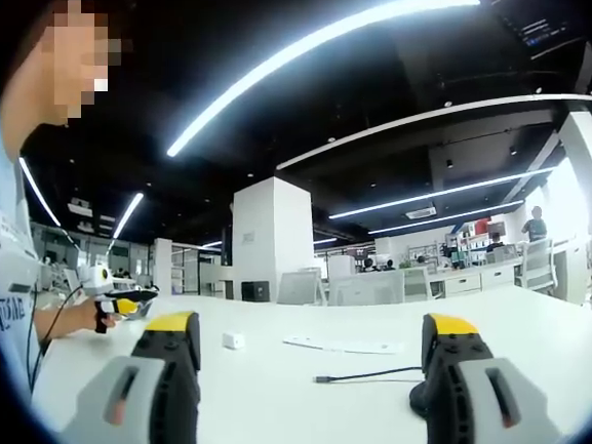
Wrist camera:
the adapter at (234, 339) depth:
444 millimeters
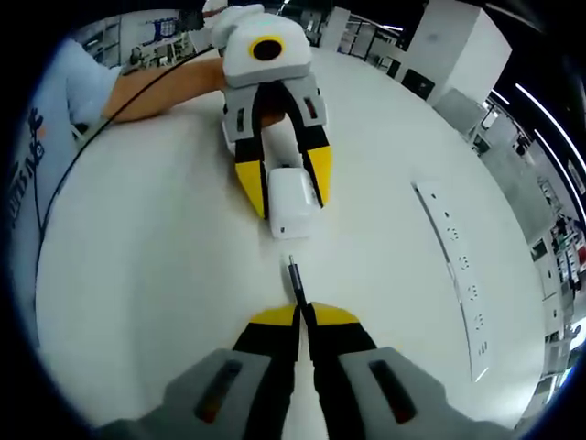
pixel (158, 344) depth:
89 millimeters
